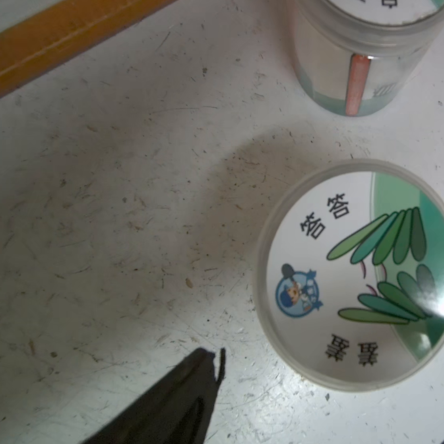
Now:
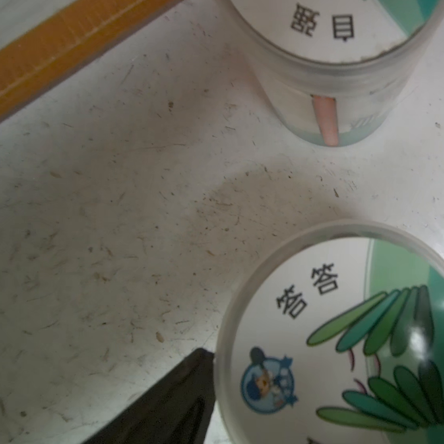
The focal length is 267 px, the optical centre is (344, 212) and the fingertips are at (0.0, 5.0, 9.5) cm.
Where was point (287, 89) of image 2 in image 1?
[333, 48]
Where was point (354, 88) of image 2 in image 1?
[391, 49]
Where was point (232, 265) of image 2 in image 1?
[258, 218]
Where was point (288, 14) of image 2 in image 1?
out of view
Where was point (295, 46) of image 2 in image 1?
[351, 8]
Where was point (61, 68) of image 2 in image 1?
[107, 28]
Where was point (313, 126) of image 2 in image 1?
[341, 92]
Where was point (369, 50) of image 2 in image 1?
[408, 17]
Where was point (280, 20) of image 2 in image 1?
out of view
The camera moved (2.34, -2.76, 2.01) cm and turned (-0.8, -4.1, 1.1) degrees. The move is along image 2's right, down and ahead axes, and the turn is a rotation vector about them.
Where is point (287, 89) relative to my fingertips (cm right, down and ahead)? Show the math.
Match in image 1: (333, 48)
Lens distortion: small
Corrected for the turn = (333, 48) rotated by (0.8, 4.1, -1.1) degrees = (349, 43)
Parallax in x = 349 - 287 = 62 px
Pixels from centre = 349 - 344 = 5 px
Depth = (focal length × move right - pixels from centre × move ahead) / parallax = (267 × 2.34 - 5 × 2.01) / 62 = (624.78 - 10.05) / 62 = 614.73 / 62 = 9.9 cm
Right of the camera ≈ -2.1 cm
Down from the camera ≈ -4.3 cm
From the fingertips = (right, down, depth) - fingertips = (-2.1, -4.3, 9.9) - (0.0, 5.0, 9.5) = (-2.1, -9.3, 0.4) cm
Would the fingertips close on that exact spot? no
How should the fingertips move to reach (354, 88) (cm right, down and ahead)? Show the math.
Match in image 1: (391, 49)
Lens distortion: small
Corrected for the turn = (391, 49) rotated by (0.8, 4.1, -1.1) degrees = (408, 40)
Parallax in x = 408 - 354 = 54 px
Pixels from centre = 408 - 344 = 64 px
Depth = (focal length × move right - pixels from centre × move ahead) / parallax = (267 × 2.34 - 64 × 2.01) / 54 = (624.78 - 128.64) / 54 = 496.14 / 54 = 9.2 cm
Right of the camera ≈ 0.4 cm
Down from the camera ≈ -4.0 cm
From the fingertips = (right, down, depth) - fingertips = (0.4, -4.0, 9.2) - (0.0, 5.0, 9.5) = (0.4, -9.0, -0.3) cm
Would the fingertips close on that exact spot? no
